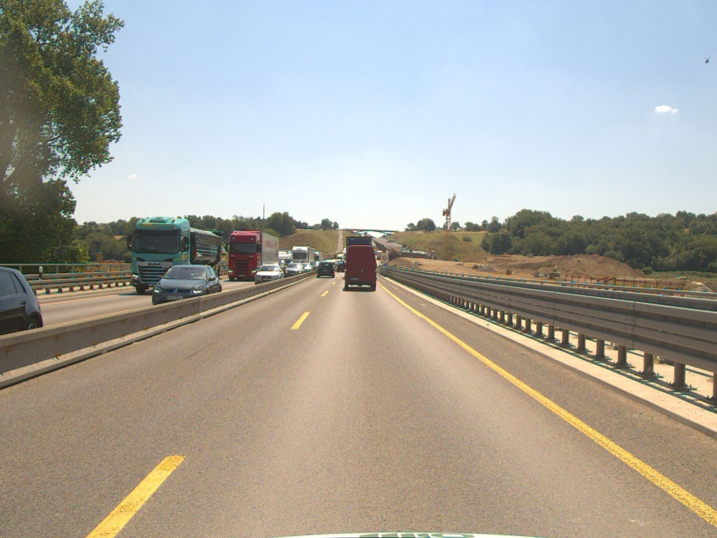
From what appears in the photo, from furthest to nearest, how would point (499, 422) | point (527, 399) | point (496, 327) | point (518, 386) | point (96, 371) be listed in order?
point (496, 327) > point (96, 371) > point (518, 386) > point (527, 399) > point (499, 422)

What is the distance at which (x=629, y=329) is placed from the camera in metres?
10.3

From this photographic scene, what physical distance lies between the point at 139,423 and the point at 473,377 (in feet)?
15.8

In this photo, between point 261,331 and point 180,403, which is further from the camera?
point 261,331

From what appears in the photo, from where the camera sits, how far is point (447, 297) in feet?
105

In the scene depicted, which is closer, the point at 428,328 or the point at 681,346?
the point at 681,346

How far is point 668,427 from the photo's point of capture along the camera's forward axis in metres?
7.06

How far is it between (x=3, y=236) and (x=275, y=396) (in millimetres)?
47306

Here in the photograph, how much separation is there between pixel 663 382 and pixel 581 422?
2705mm

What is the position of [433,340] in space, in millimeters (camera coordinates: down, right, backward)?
(1436, 1576, -15143)

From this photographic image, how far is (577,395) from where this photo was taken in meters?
8.79

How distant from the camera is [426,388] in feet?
30.3

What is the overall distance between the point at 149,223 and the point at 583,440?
32.4m

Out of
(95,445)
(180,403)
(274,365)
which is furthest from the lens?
(274,365)

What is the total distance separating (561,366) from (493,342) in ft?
12.0

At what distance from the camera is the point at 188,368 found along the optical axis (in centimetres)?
1080

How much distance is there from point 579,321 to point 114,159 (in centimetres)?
4985

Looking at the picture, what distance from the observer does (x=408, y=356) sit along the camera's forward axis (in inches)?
491

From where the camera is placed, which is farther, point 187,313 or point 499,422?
point 187,313

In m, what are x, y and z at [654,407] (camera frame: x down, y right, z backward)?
(1.48, 3.32, -8.04)

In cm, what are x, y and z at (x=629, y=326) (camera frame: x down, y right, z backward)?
(78, 387, -1022)

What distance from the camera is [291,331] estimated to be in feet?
54.9

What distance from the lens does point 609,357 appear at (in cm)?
1197
